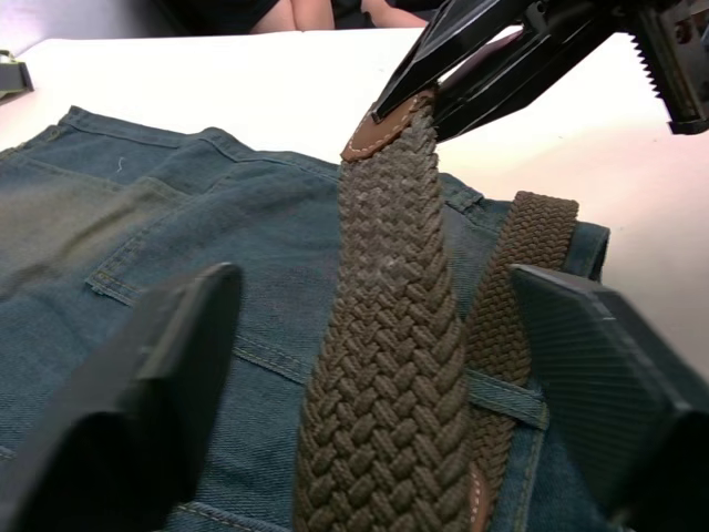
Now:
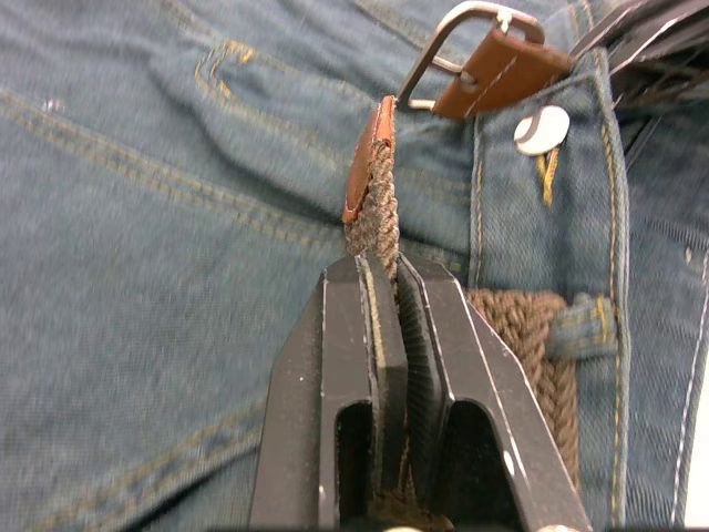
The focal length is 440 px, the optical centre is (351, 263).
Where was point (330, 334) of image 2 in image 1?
moved
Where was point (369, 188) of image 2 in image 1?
moved
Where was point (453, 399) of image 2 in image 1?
moved
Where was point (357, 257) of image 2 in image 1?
moved
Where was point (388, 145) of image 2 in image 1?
moved
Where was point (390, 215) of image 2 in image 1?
moved
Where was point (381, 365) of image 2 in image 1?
moved
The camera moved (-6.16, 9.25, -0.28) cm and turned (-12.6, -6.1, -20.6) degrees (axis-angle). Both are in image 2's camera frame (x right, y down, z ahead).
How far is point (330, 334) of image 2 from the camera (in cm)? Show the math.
Same point in image 1: it moved, so can't triangulate
Estimated depth ≈ 6.4 cm
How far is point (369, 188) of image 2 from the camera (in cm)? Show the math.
Same point in image 1: it moved, so can't triangulate
Estimated depth ≈ 10.6 cm
